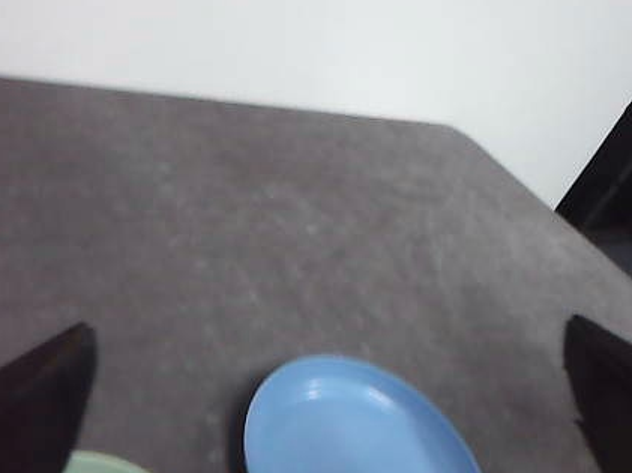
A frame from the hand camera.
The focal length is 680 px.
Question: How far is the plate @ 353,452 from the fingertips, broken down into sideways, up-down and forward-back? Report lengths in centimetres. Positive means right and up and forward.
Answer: 1.5, -31.7, 31.7

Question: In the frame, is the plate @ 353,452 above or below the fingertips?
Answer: below

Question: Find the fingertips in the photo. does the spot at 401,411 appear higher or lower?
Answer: lower

